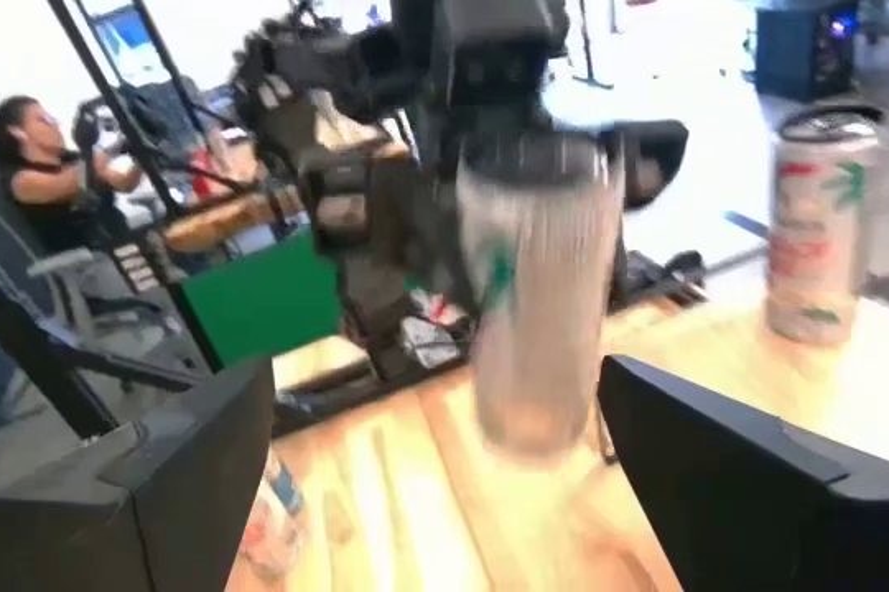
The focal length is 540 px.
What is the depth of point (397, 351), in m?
0.699
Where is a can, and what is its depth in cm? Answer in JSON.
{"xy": [828, 137], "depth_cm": 31.3}
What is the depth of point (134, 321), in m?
2.478
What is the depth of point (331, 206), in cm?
25.6
